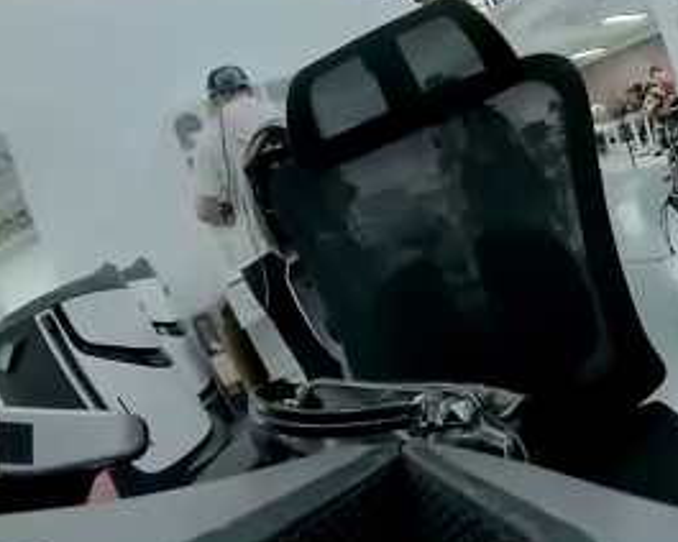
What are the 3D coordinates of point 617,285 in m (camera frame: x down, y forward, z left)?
(0.023, 0.444, -0.378)

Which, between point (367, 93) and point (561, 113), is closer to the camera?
point (561, 113)

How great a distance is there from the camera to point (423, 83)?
0.510 meters

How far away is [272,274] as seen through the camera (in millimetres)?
1304

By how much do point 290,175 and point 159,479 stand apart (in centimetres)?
143.4

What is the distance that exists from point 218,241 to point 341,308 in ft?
6.785

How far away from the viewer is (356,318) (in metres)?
0.590

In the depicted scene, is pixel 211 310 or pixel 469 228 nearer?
pixel 469 228

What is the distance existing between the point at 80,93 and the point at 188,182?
93.0 cm

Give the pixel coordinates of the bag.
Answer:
[377, 410]

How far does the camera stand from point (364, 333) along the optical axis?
1.928ft

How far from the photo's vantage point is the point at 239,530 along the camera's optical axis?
69 millimetres

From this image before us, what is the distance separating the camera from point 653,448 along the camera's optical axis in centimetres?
39.1

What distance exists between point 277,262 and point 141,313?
2.600ft

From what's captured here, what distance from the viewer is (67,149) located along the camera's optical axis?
2180 millimetres

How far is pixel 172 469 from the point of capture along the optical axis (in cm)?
147.7

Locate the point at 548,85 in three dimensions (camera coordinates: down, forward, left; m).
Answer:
(-0.264, 0.458, -0.290)

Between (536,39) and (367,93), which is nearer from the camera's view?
(367,93)
